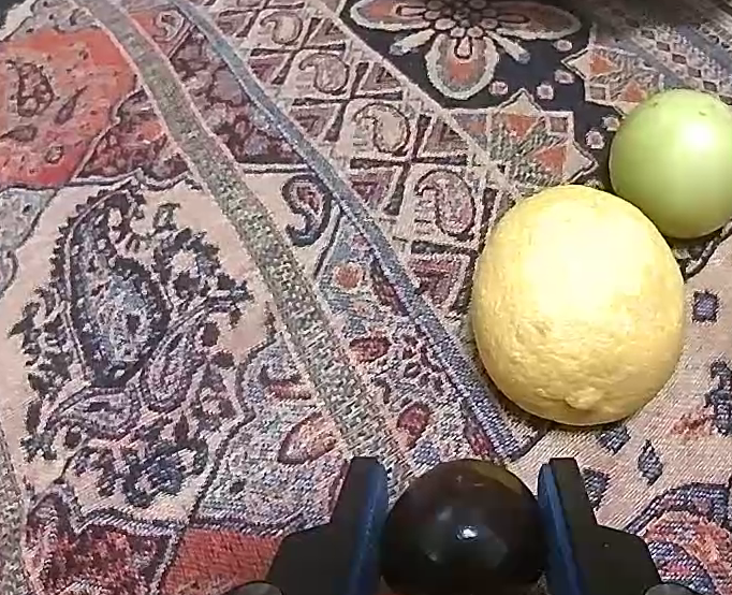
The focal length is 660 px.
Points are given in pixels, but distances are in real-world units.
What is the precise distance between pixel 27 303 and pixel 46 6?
0.21 meters

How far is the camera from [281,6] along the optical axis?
28.9 cm

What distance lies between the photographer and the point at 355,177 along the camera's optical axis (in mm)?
223

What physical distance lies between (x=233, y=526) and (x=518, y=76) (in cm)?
19.8

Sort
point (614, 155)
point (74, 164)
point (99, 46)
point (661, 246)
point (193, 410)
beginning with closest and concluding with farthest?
point (661, 246), point (193, 410), point (614, 155), point (74, 164), point (99, 46)

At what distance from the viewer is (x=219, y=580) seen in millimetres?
146

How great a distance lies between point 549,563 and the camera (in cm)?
10.5

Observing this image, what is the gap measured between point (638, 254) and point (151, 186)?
0.16m

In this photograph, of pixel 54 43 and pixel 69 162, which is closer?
pixel 69 162

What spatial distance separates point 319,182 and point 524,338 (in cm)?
10.8

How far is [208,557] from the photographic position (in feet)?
0.49

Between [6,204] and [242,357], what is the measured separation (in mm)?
124

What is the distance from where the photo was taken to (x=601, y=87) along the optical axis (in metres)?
0.25

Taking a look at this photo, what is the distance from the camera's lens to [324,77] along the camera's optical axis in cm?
25.6

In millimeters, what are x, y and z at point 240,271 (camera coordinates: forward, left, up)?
(200, 38, 8)

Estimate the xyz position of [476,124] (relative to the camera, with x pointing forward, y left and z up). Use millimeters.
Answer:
(235, -39, 64)

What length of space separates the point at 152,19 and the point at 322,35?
9.2 cm

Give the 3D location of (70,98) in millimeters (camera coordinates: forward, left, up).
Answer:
(261, 132, 86)

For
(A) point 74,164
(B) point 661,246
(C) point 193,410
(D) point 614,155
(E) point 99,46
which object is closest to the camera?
(B) point 661,246

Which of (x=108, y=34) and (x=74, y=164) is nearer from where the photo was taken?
(x=74, y=164)

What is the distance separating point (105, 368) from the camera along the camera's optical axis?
18.3 centimetres

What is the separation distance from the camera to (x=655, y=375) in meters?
0.14

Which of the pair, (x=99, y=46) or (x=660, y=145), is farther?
(x=99, y=46)
